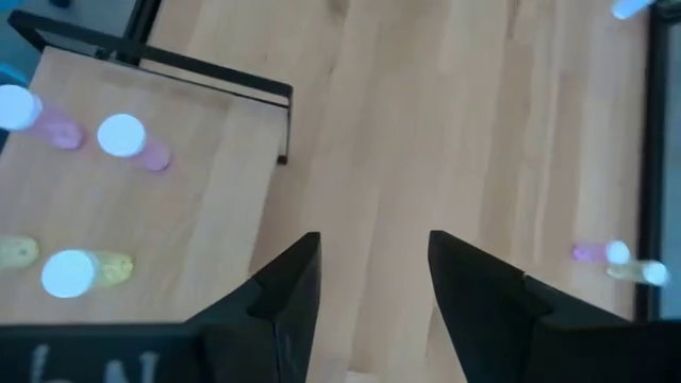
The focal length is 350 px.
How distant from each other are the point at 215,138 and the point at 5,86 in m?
0.127

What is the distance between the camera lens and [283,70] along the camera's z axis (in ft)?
1.487

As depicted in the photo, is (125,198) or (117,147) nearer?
(117,147)

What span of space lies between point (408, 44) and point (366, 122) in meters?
0.137

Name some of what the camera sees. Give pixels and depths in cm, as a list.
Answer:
- pale yellow bottle (72, 272): 19.3 cm

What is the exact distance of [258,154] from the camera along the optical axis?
0.283 m

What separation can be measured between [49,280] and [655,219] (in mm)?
680

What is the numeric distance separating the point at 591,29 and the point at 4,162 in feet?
2.464

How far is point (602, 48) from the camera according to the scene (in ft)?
1.762

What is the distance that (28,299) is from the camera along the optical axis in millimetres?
241

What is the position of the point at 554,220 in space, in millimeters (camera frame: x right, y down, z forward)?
(304, 47, 476)

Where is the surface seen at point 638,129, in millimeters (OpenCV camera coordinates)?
(464, -90, 522)

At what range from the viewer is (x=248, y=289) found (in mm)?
67

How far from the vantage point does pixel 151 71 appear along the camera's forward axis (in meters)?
0.284

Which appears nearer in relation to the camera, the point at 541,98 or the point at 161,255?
the point at 161,255

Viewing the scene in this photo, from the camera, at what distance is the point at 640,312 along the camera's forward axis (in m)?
0.466

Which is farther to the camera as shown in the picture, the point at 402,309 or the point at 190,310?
the point at 402,309

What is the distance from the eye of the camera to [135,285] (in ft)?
0.831
